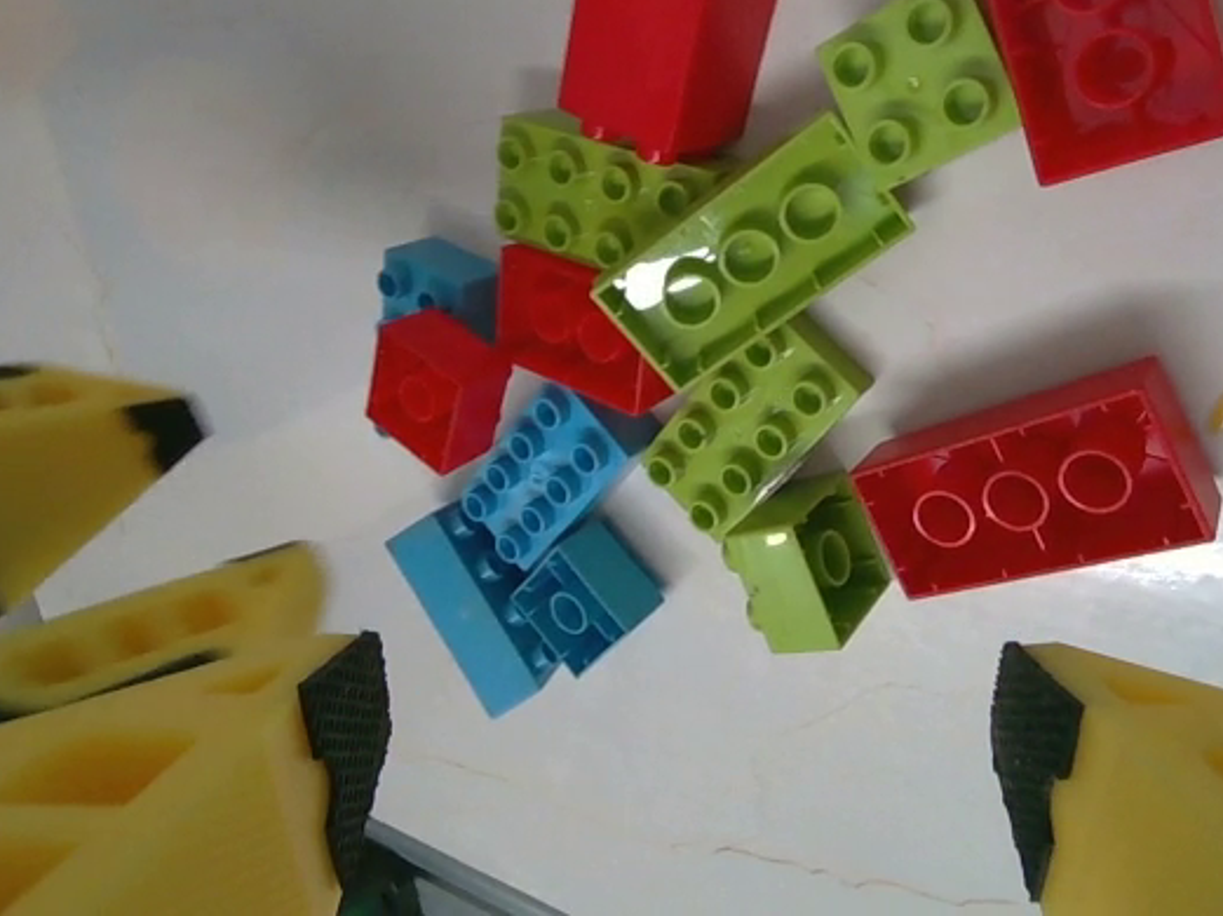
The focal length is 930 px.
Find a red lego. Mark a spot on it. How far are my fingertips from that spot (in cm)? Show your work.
Where the fingertips would meet: at (691, 682), depth ≈ 9.4 cm
Red lego: at (1088, 470), depth ≈ 17.7 cm
Ahead = object depth - fingertip depth = 17.7 - 9.4 = 8.3 cm
Right of the fingertips ≈ 7.7 cm
Down from the fingertips ≈ -1.1 cm
Distance = √(ahead² + right² + down²) = √(8.3² + 7.7² + (-1.1)²) = 11.4 cm
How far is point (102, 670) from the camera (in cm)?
15.0
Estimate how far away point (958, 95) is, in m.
0.17
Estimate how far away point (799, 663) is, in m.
0.25
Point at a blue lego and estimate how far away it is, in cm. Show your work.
Pixel: (592, 593)
Opposite edges: (550, 554), (621, 635)
Size in the image = √((621 - 550)² + (635 - 554)²) = 108 px
True size ≈ 3.1 cm
Depth = focal length · true size / size in the image = 930 · 3.1 / 108 = 26.7 cm
